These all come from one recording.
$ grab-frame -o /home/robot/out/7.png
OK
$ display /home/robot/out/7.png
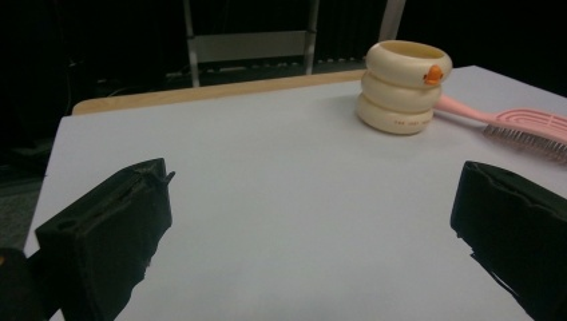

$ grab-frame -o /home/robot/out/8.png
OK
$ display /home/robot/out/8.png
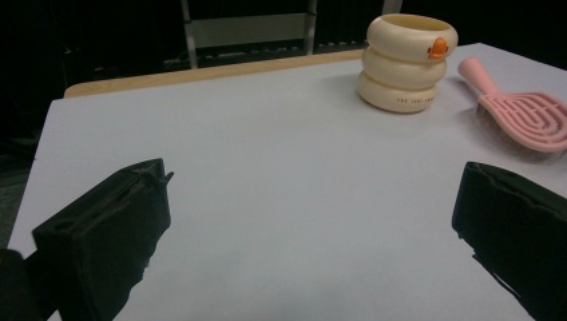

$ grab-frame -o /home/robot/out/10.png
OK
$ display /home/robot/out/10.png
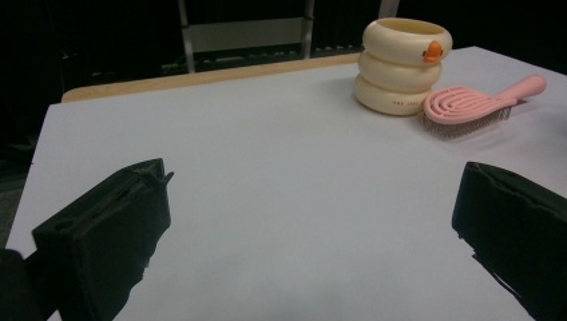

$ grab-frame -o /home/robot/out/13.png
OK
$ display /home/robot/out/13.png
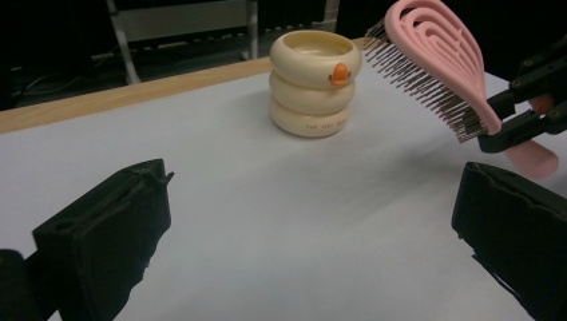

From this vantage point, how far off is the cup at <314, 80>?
29.6 cm

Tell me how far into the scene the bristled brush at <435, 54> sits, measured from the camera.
16.8 cm

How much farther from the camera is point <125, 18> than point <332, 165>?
112.8 cm

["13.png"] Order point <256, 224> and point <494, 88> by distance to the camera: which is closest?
point <256, 224>

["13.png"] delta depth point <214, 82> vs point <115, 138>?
15.4 cm

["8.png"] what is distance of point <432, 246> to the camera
21.4 cm

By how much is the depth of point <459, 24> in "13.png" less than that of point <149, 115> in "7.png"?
18.6 cm

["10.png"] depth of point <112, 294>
6.4 cm

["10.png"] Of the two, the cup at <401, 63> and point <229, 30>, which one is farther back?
point <229, 30>

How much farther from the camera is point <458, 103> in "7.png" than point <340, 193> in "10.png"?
14.7 cm

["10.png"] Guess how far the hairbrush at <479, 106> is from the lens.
33.6 cm

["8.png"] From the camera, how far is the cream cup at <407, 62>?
32.9 cm

